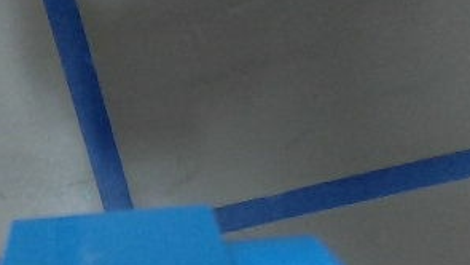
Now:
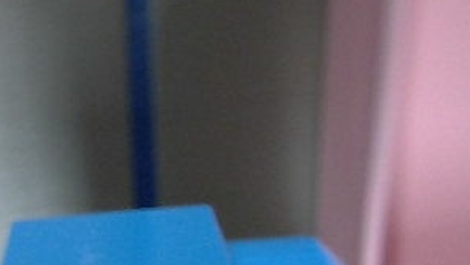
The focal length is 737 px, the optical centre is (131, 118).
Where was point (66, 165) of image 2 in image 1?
out of view
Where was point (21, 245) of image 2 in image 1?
moved
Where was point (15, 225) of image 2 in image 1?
moved
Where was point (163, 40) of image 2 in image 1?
out of view
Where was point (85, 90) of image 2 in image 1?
out of view
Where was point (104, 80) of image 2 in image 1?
out of view
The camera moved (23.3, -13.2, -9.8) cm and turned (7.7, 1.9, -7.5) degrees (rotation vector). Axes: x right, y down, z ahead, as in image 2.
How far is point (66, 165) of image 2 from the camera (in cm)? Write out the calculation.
Match in image 1: out of view, so can't triangulate
Depth ~ 31.6 cm
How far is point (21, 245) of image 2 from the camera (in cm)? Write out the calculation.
Match in image 1: it moved, so can't triangulate
Depth ~ 13.0 cm
